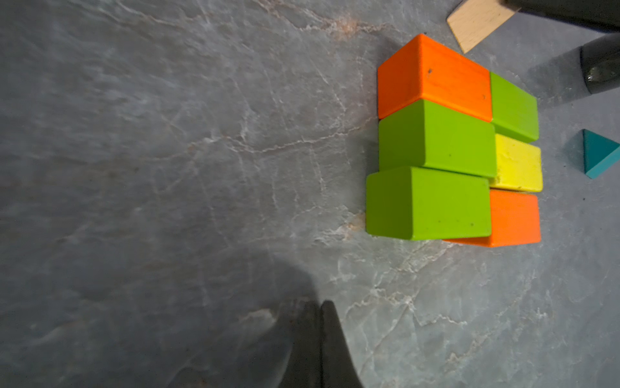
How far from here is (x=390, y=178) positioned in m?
0.101

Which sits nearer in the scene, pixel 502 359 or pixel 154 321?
pixel 154 321

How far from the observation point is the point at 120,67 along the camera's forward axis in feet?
0.246

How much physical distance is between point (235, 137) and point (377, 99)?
0.272ft

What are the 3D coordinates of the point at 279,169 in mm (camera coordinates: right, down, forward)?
(-15, -9, 97)

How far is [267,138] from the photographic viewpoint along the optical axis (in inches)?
3.77

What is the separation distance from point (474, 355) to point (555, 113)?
268 mm

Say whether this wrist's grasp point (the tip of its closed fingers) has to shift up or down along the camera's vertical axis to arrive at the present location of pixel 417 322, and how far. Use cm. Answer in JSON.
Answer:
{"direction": "down", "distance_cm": 2.1}

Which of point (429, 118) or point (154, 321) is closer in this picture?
point (154, 321)

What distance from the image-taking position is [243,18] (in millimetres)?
95

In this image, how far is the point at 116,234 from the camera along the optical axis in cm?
7.1

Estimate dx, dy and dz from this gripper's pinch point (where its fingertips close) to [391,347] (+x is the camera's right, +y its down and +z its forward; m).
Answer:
(0.042, 0.028, 0.022)

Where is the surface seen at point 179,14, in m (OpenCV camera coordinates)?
(-0.051, -0.064, 0.084)

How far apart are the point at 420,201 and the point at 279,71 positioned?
0.273ft

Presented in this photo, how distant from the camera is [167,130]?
8.0cm

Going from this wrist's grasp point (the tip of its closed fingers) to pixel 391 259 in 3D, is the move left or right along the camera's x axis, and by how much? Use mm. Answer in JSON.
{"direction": "right", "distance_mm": 44}

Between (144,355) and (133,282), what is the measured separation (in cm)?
2.3

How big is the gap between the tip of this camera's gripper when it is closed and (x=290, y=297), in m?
0.012

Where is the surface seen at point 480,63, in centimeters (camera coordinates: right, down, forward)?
(14.0, -10.0, 18.1)

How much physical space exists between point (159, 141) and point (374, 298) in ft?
0.388

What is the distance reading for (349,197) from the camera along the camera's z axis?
0.370 feet

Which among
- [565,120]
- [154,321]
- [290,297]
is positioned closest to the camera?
[154,321]

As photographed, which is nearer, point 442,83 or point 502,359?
point 442,83

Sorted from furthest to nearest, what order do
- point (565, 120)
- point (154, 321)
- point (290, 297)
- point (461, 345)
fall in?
point (565, 120), point (461, 345), point (290, 297), point (154, 321)

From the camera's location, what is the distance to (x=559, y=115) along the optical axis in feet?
0.822

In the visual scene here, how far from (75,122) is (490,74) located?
7.57 inches

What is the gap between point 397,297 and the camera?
0.122 m
